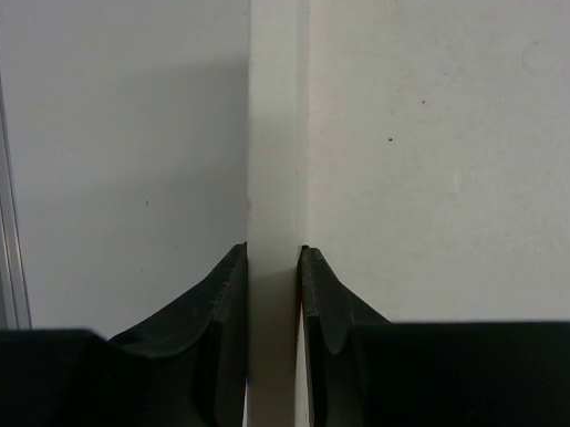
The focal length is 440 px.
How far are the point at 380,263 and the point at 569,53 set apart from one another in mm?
102

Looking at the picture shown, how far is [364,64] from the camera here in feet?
0.518

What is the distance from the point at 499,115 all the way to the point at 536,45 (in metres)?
0.028

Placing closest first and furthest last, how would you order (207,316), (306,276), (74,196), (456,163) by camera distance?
1. (207,316)
2. (306,276)
3. (456,163)
4. (74,196)

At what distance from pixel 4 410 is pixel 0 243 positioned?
1.716 ft

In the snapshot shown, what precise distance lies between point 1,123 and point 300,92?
17.24 inches

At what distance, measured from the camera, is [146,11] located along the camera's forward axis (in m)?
0.411

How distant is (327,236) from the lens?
0.163m

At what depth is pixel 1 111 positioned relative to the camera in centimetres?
45.3

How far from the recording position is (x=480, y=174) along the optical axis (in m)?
0.156

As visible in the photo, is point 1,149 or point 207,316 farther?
point 1,149

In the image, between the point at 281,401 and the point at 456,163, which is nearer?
the point at 281,401

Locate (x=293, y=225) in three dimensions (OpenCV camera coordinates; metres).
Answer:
(0.003, 0.004, 0.134)

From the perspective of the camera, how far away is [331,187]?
0.530ft

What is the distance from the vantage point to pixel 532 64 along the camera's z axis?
0.151 m

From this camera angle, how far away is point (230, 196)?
410 millimetres

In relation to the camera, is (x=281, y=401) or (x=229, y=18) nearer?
(x=281, y=401)

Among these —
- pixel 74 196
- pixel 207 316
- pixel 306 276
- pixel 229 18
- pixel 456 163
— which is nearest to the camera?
pixel 207 316

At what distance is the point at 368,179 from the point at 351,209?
1.3 centimetres

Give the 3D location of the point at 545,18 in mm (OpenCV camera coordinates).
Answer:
(94, -70, 150)

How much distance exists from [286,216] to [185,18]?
1.126 feet

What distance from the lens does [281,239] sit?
0.436 feet

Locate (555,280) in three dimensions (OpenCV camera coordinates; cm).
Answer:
(10.0, 2.5, 15.7)
